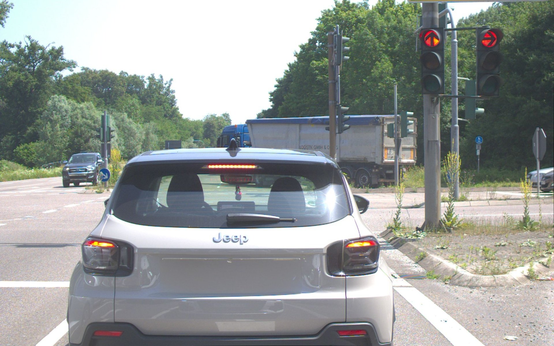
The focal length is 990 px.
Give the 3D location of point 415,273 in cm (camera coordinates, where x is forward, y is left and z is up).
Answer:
(1279, -181, -133)

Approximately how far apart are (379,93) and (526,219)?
4748 centimetres

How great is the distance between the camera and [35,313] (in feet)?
30.7

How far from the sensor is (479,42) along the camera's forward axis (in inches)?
3118

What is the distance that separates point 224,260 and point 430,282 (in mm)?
7246

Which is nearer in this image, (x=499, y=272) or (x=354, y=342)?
(x=354, y=342)

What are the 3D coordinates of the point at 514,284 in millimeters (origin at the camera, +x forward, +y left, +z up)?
(11083, -2686, -1279)

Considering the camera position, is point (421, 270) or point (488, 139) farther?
point (488, 139)

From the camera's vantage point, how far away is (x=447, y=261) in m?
13.0

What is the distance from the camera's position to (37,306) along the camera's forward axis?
9739mm

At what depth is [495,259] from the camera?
12786 millimetres

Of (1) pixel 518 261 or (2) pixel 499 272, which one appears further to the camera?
(1) pixel 518 261

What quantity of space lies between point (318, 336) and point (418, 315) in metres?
4.55

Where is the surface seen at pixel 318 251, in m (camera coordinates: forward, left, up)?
(4.96, -0.22, -0.41)

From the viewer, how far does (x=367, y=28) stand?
7373 cm

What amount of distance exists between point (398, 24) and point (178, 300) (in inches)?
2663

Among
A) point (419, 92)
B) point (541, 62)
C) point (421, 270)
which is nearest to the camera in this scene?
point (421, 270)

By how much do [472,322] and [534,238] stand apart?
7.30 metres

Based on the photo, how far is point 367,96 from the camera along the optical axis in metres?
69.9

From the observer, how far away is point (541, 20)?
56890mm

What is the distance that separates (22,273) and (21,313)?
10.5ft

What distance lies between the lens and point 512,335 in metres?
8.37

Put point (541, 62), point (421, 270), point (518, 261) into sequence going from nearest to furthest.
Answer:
point (518, 261) → point (421, 270) → point (541, 62)
